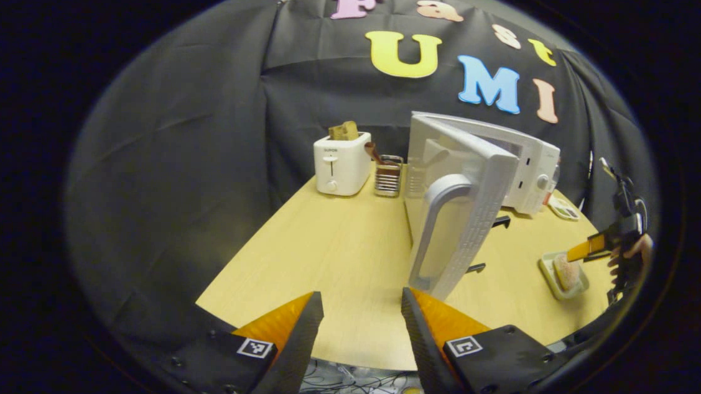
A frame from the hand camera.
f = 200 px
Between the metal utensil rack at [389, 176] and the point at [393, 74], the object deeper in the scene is the point at [393, 74].
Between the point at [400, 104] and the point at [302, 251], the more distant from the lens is the point at [400, 104].
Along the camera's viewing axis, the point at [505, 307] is 22.1 centimeters out.
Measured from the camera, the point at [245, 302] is 26.2 centimeters away.
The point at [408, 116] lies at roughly 82.2 centimeters from the camera.
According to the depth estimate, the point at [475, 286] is 28.0 centimeters from the camera.
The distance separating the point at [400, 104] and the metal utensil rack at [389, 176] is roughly 49.2 centimeters.
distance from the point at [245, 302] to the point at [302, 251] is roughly 17.1 centimeters
